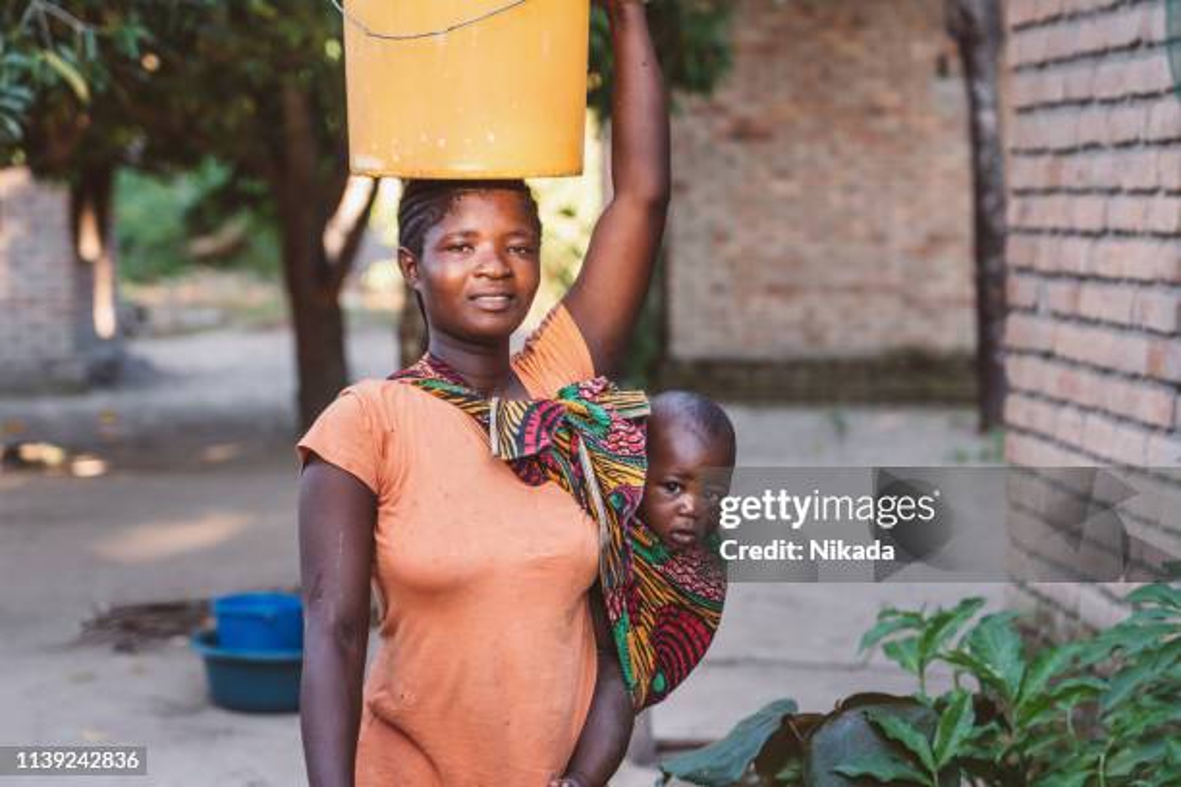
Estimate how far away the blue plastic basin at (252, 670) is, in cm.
594.5
